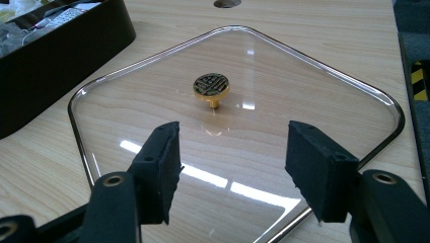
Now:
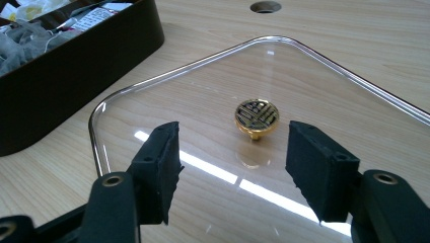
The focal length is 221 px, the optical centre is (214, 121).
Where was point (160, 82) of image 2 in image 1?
[132, 71]
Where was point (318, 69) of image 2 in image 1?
[270, 50]
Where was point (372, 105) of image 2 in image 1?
[311, 75]
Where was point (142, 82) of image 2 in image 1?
[116, 71]
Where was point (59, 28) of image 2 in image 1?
[33, 27]
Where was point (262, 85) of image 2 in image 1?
[221, 66]
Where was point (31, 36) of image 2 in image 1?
[8, 35]
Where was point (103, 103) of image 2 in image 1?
[81, 91]
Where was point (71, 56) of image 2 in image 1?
[47, 49]
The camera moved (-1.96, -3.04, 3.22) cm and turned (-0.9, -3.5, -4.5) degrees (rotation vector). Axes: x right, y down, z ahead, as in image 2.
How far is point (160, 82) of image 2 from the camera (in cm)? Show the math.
Same point in image 1: (132, 71)
Lens distortion: small
With the camera's turn undone = (132, 71) rotated by (0.9, 3.5, 4.5) degrees = (151, 63)
Shift in y = 63 - 82 = -19 px
Pixels from centre = 63 - 121 = -58 px
Depth = (focal length × move down - pixels from centre × move ahead) / shift = (221 × (-3.04) - (-58) × 3.22) / (-19) = (-671.84 - (-186.76)) / (-19) = -485.08 / (-19) = 25.5 cm
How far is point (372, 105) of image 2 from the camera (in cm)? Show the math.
Same point in image 1: (311, 75)
Lens distortion: small
With the camera's turn undone = (311, 75) rotated by (0.9, 3.5, 4.5) degrees = (332, 78)
Shift in x = 332 - 372 = -40 px
Pixels from centre = 332 - 214 = 118 px
Depth = (focal length × move right - pixels from centre × move ahead) / shift = (221 × (-1.96) - 118 × 3.22) / (-40) = (-433.16 - 379.96) / (-40) = -813.12 / (-40) = 20.3 cm
